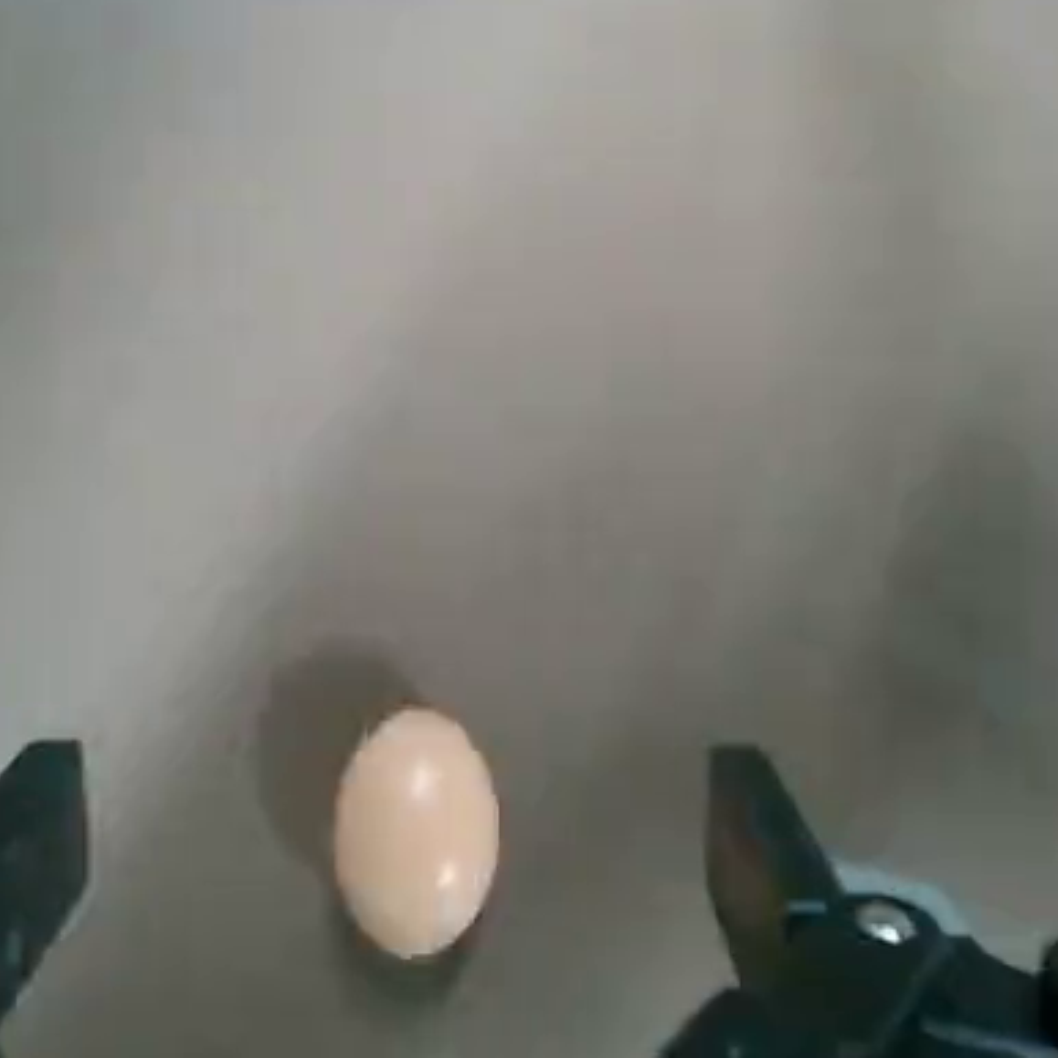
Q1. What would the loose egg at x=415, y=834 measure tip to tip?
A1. Approx. 5.9 centimetres

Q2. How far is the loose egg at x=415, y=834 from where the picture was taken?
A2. Approx. 24.9 centimetres

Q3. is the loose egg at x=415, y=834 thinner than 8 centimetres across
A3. Yes

